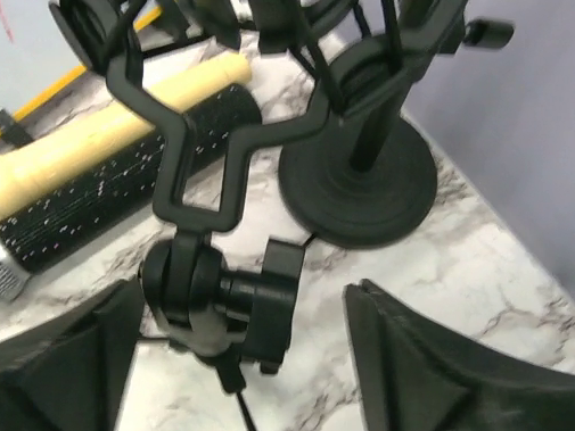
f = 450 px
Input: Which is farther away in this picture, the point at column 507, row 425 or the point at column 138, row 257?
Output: point at column 138, row 257
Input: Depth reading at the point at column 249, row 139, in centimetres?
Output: 9
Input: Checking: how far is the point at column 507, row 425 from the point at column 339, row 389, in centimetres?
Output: 23
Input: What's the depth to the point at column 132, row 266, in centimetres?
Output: 29
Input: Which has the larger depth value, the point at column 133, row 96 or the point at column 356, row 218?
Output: point at column 356, row 218
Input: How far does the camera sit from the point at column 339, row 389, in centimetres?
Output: 27
